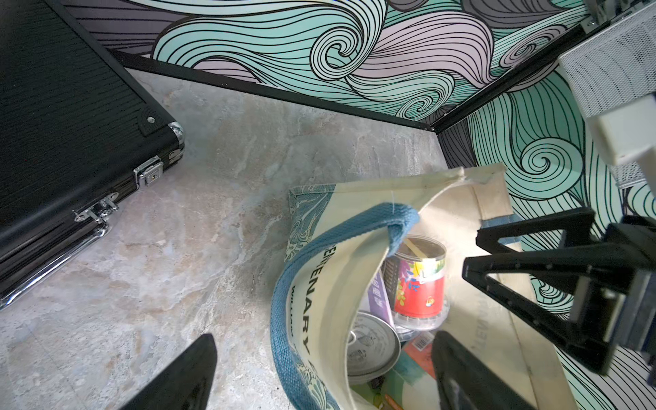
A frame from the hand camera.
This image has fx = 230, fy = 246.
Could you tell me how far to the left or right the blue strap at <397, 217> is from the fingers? right by 4.4 centimetres
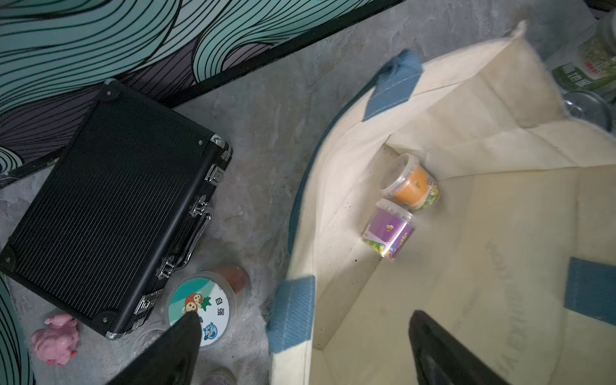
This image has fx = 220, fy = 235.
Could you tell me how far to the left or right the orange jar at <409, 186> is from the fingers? right by 14.8 centimetres
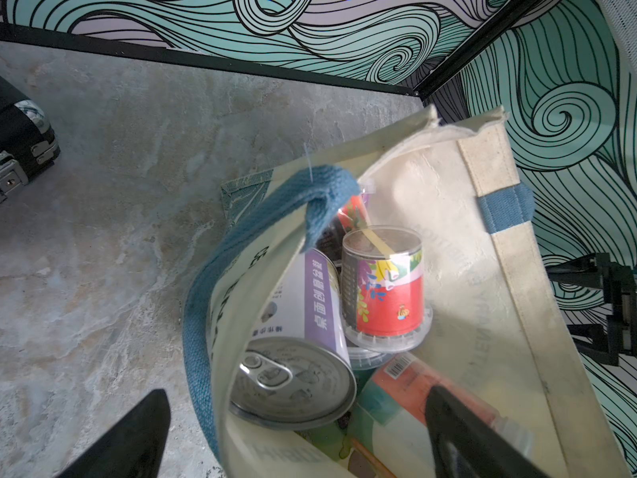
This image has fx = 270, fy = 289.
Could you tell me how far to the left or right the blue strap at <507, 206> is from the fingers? right by 21.2 centimetres
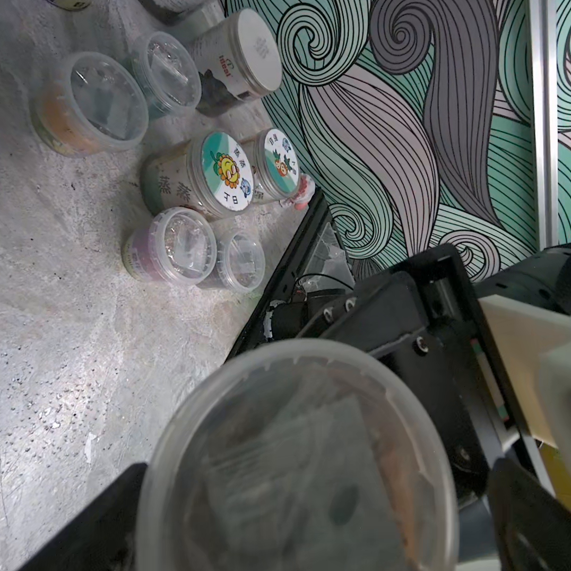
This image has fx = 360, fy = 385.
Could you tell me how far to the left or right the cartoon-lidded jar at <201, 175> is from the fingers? left by 11.2 centimetres
